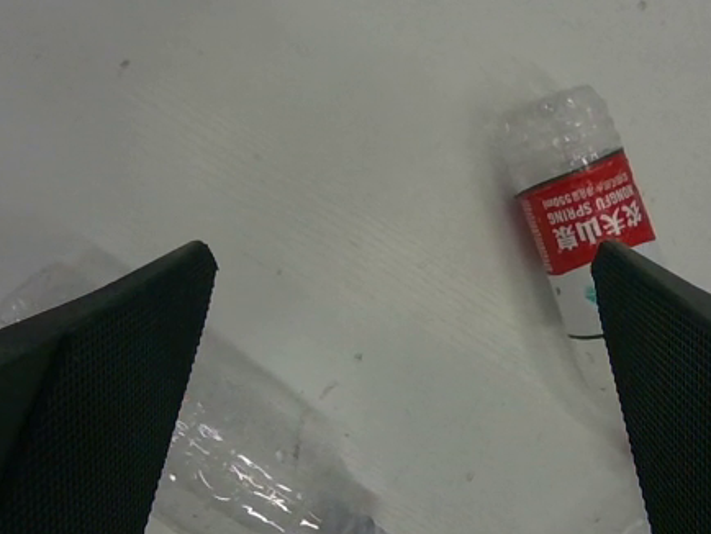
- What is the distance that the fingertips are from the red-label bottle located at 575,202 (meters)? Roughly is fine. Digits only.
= 0.19
